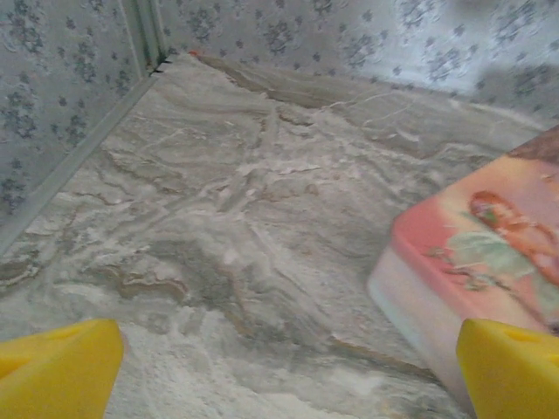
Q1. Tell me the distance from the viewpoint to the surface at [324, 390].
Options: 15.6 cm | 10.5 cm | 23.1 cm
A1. 23.1 cm

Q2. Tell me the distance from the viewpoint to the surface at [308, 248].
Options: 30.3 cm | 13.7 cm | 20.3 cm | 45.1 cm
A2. 30.3 cm

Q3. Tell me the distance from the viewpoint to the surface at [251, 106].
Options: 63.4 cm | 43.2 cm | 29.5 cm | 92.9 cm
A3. 43.2 cm

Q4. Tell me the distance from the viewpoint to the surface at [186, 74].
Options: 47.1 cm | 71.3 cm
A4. 47.1 cm

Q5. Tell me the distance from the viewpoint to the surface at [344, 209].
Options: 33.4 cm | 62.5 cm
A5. 33.4 cm

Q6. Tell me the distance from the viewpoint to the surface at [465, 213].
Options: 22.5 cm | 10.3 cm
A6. 22.5 cm

